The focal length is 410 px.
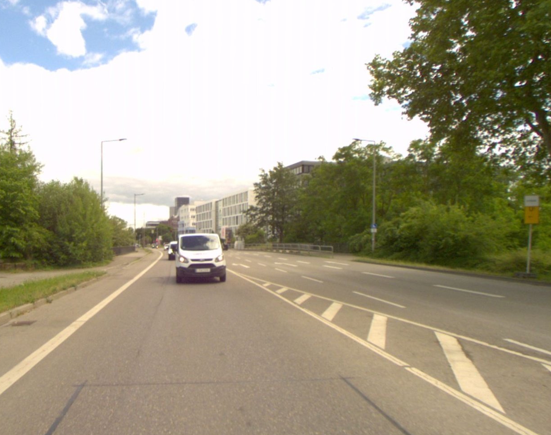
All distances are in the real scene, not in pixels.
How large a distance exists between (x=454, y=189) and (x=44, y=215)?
35.3 metres

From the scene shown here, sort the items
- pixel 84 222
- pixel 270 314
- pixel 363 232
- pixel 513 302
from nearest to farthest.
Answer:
pixel 270 314 < pixel 513 302 < pixel 84 222 < pixel 363 232

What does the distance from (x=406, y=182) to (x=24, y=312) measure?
38687 mm

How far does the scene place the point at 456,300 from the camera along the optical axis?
1252 centimetres

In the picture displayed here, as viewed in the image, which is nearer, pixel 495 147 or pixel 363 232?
pixel 495 147

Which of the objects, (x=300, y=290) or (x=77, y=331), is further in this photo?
(x=300, y=290)

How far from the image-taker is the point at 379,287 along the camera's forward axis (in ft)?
50.6

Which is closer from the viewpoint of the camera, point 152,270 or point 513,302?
point 513,302

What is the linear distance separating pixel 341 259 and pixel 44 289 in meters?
26.4

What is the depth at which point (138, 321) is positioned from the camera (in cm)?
831

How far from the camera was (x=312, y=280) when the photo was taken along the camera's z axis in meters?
18.0

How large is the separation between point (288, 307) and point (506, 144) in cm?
1628

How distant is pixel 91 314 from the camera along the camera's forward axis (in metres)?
9.02

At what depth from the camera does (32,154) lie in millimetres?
30869

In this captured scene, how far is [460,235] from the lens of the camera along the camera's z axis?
2912 centimetres

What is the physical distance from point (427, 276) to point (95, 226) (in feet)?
71.0

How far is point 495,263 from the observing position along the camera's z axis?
89.8 ft

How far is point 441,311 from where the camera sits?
10599mm

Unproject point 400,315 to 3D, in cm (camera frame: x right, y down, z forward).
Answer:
(260, 218, 973)

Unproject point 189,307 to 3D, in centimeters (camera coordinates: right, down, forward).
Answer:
(-231, 237, 1035)

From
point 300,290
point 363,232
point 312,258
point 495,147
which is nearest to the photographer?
point 300,290

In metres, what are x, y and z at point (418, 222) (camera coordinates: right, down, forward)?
(9.64, 0.47, 32.45)

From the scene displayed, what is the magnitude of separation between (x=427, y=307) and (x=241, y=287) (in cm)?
620
